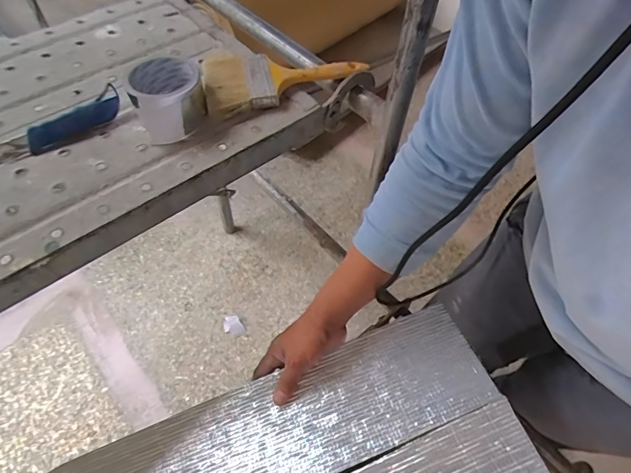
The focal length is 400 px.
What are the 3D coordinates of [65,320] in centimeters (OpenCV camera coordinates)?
(-79.2, 26.6, 126.0)

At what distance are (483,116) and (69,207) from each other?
42.1cm

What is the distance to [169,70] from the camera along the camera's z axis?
51.0cm

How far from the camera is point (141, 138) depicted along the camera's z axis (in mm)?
483

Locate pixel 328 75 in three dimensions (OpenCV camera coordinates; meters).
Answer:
(0.018, -0.219, 0.543)

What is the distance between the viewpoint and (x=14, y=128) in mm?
488

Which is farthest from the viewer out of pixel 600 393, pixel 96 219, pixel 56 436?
pixel 56 436

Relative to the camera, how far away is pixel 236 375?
1.202 meters

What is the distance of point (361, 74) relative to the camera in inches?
21.39

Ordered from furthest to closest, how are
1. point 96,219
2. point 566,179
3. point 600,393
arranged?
point 600,393, point 96,219, point 566,179

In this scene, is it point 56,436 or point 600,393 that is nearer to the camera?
point 600,393

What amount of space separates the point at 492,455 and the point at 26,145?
2.100 feet

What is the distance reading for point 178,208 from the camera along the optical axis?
47.4cm

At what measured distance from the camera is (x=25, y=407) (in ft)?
3.704

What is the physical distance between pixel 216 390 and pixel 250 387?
72.9cm

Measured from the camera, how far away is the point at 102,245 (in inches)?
17.00

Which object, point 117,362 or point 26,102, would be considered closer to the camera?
point 26,102

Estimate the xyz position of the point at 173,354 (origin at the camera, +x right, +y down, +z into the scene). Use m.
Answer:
(-0.432, 0.361, 1.215)

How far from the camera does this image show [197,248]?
1390 millimetres

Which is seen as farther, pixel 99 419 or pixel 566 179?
pixel 99 419

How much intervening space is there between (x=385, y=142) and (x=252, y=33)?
303mm

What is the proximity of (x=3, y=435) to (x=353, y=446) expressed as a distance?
112.5 cm
